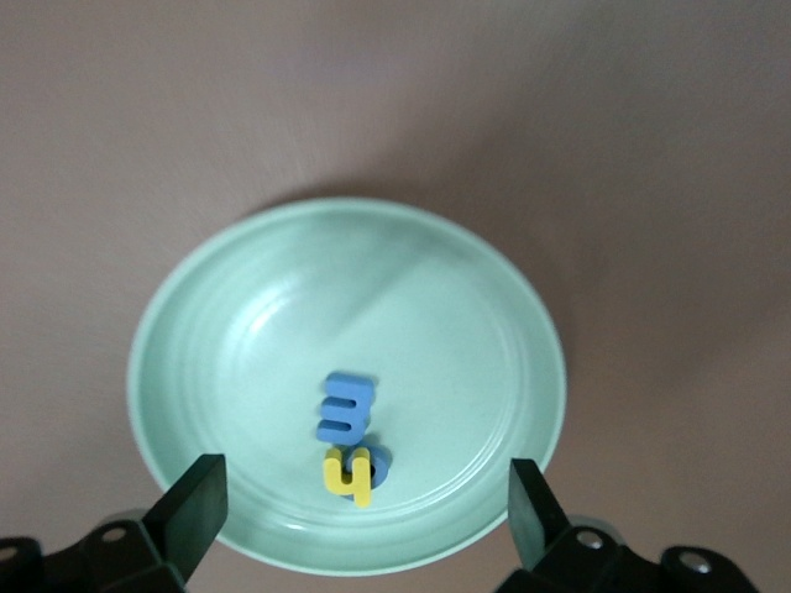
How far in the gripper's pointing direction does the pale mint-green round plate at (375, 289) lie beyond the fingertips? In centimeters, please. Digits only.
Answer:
6.3
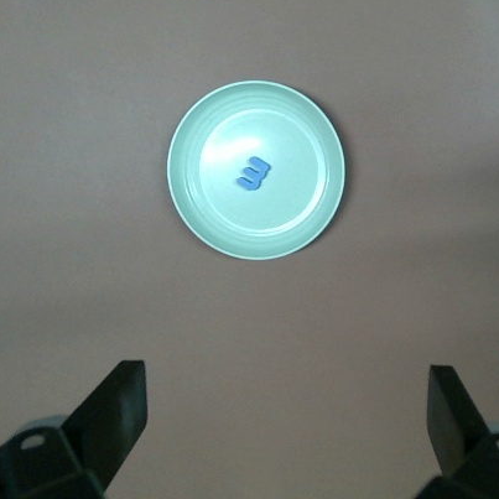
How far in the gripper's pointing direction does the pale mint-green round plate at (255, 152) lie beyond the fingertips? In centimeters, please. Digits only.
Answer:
39.9
